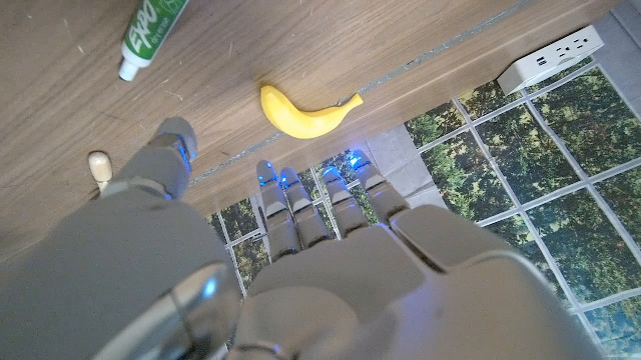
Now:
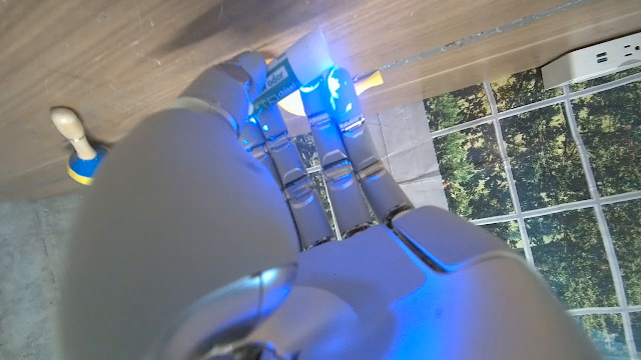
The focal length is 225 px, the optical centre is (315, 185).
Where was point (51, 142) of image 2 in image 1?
[79, 194]
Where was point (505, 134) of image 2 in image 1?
[483, 138]
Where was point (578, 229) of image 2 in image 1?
[580, 211]
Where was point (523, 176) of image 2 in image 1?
[511, 171]
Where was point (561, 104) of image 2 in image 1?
[523, 104]
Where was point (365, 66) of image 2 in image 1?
[345, 90]
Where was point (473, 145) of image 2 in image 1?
[458, 152]
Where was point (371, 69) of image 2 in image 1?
[351, 92]
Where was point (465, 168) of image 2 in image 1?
[456, 174]
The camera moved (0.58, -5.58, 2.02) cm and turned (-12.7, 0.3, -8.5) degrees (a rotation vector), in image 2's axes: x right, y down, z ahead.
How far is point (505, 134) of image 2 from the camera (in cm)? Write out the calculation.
Match in image 1: (483, 138)
Lens distortion: small
With the camera's turn undone = (483, 138) rotated by (12.7, -0.3, 8.5) degrees = (501, 111)
Disparity in y = 111 - 134 = -23 px
Pixels from centre = 111 - 185 = -74 px
Depth = (focal length · move down - pixels from centre · move ahead) / disparity = (225 · (-5.58) - (-74) · 2.02) / (-23) = (-1255.5 - (-149.48)) / (-23) = -1106.02 / (-23) = 48.1 cm
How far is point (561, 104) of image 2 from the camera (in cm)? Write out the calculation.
Match in image 1: (523, 104)
Lens distortion: small, but non-square pixels can throw off triangulation
Estimated depth ≈ 45.2 cm
